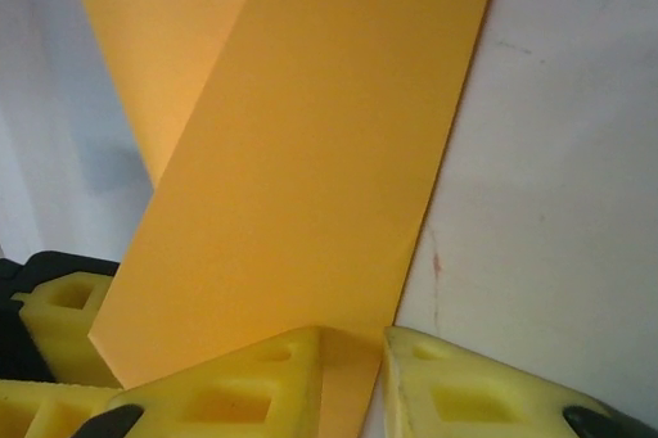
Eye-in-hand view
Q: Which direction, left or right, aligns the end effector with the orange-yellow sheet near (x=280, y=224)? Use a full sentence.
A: The side of the gripper that the orange-yellow sheet near (x=280, y=224) is on is the left.
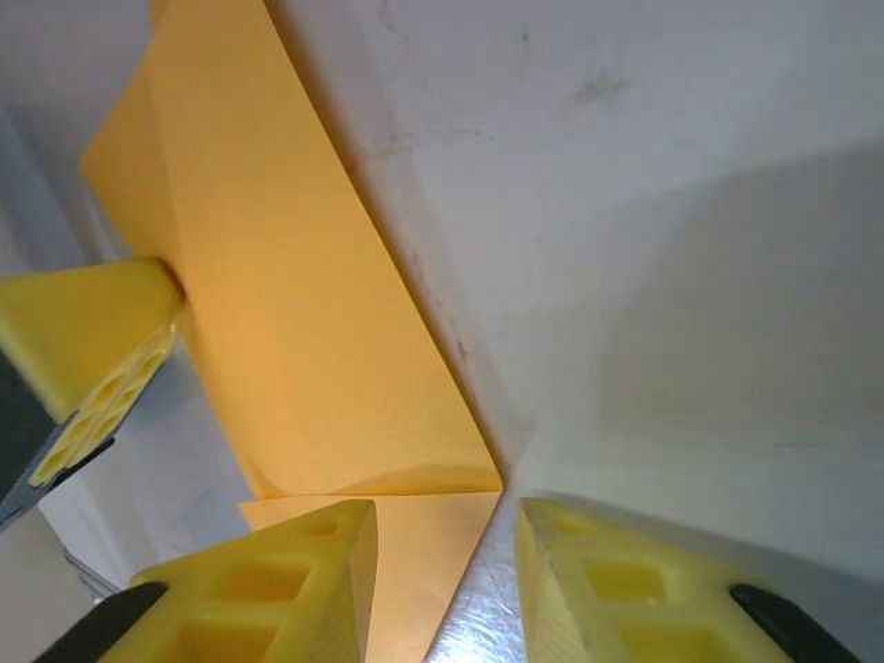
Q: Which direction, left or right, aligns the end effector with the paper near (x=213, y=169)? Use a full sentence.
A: The side of the gripper that the paper near (x=213, y=169) is on is the left.
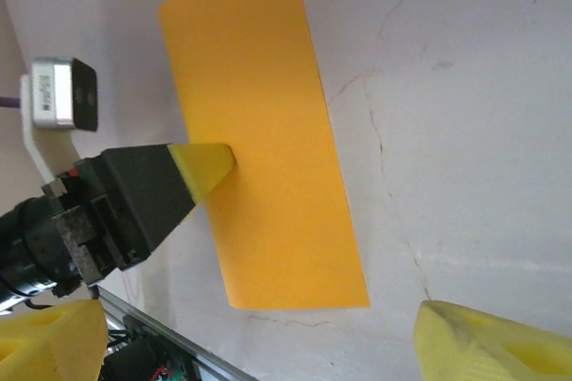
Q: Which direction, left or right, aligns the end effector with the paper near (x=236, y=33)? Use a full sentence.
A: The side of the gripper that the paper near (x=236, y=33) is on is the left.
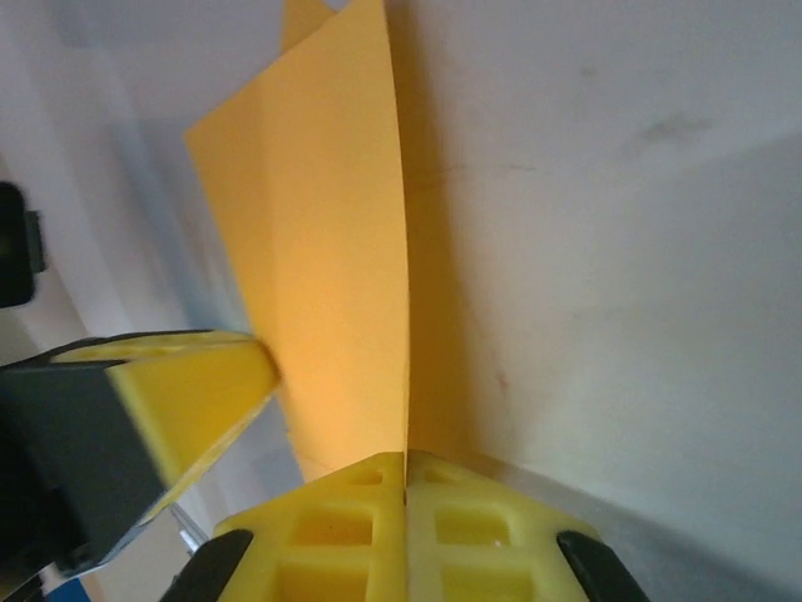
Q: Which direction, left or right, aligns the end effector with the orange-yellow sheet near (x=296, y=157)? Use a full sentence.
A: The side of the gripper that the orange-yellow sheet near (x=296, y=157) is on is the left.
